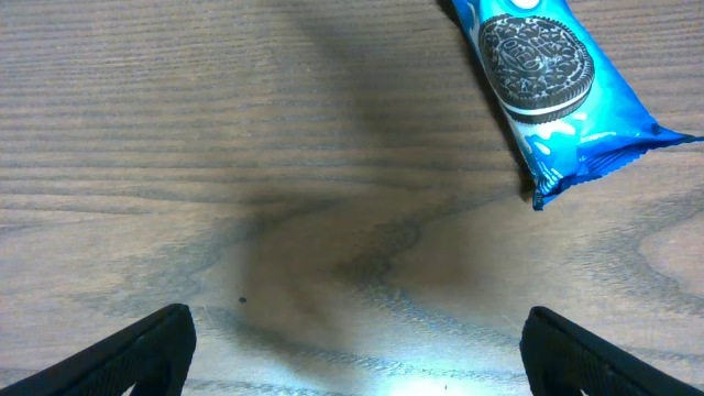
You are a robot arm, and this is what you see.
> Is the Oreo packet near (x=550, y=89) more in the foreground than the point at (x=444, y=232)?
yes
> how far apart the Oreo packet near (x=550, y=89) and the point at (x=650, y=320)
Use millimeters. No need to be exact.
approx. 111 mm
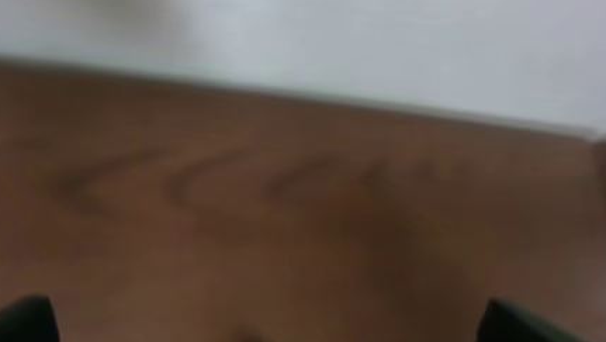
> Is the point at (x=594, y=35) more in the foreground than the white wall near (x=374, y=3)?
no
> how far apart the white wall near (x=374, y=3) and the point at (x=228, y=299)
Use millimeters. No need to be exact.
approx. 307 mm
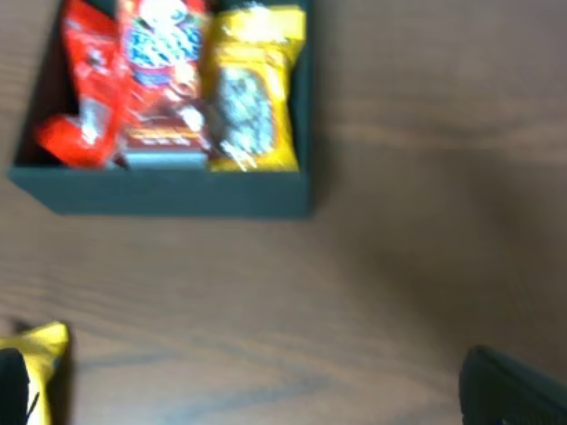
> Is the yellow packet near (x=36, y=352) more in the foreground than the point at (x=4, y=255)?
yes
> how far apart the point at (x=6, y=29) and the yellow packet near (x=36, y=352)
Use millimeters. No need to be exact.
approx. 337 mm
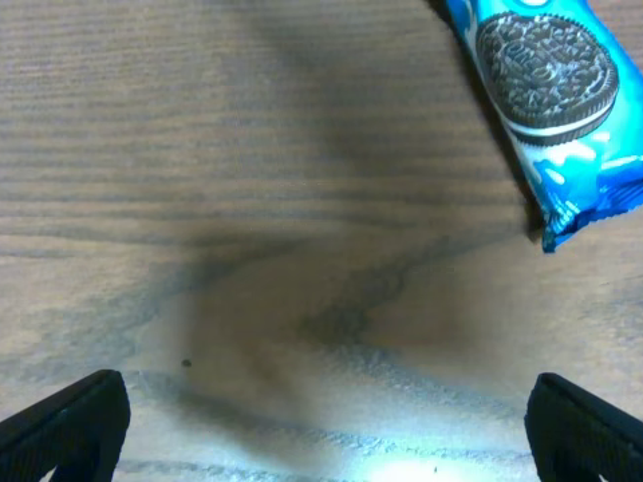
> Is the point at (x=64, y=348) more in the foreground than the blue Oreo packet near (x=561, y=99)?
no
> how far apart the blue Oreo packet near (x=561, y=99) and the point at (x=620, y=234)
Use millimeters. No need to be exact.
approx. 65 mm
